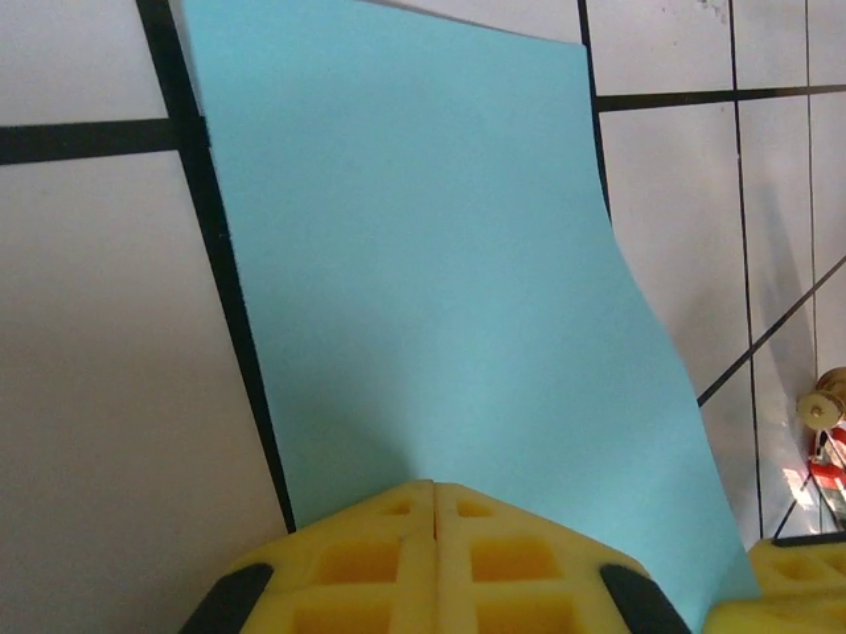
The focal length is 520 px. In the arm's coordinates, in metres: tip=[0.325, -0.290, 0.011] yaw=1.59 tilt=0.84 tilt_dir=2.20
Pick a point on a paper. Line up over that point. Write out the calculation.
Paper: pixel (456, 329)
Where the gripper would land: (418, 506)
Error right in the image ≈ 0.009 m
Error up in the image ≈ 0.032 m
Image right, in the arm's axes = (cos(yaw), sin(yaw)) = (cos(1.59), sin(1.59)) = (-0.019, 1.000)
Image up, in the arm's axes = (-sin(yaw), cos(yaw)) = (-1.000, -0.019)
Move = error right · image right + error up · image up = 0.009 · (-0.019, 1.000) + 0.032 · (-1.000, -0.019) = (-0.032, 0.008) m
Target = tip + move = (0.325, -0.290) + (-0.032, 0.008) = (0.293, -0.282) m
Length of the move = √((-0.032)² + 0.008²) = 0.033 m
Already lined up (within 0.02 m)? 0.033 ≥ 0.02, so no
